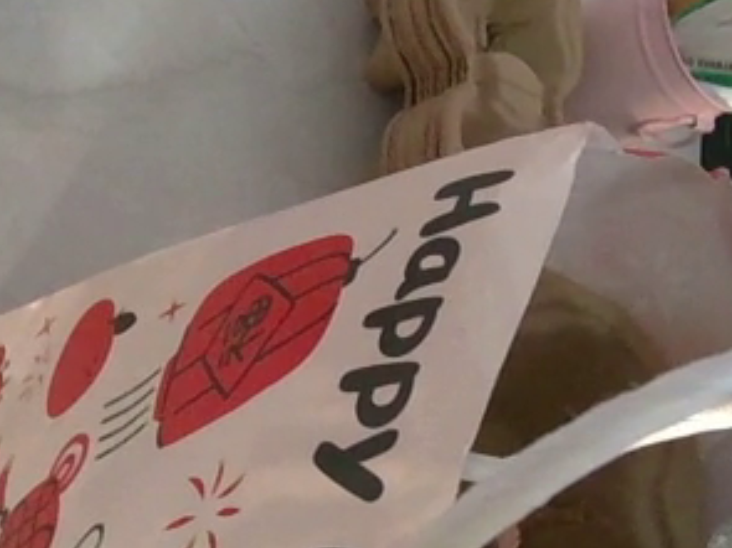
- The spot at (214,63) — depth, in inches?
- The camera is separated from the spot at (214,63) by 18.2 inches.
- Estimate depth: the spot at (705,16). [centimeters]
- The spot at (705,16) is at a depth of 50.0 centimeters.
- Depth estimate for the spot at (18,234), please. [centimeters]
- The spot at (18,234) has a depth from the camera of 38.0 centimeters.
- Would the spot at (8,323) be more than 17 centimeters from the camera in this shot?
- yes
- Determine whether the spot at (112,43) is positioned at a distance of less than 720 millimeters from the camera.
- yes
